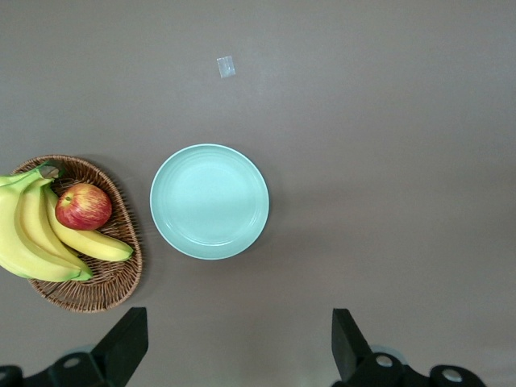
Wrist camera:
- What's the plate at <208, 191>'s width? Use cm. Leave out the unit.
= 19.8
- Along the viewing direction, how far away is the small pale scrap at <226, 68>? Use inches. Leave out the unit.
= 19.7
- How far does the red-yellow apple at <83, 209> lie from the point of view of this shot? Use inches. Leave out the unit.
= 18.4
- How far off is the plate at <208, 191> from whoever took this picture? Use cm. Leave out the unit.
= 53.6
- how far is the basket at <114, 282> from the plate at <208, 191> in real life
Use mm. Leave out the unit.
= 240
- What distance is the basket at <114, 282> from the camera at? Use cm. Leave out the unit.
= 55.9
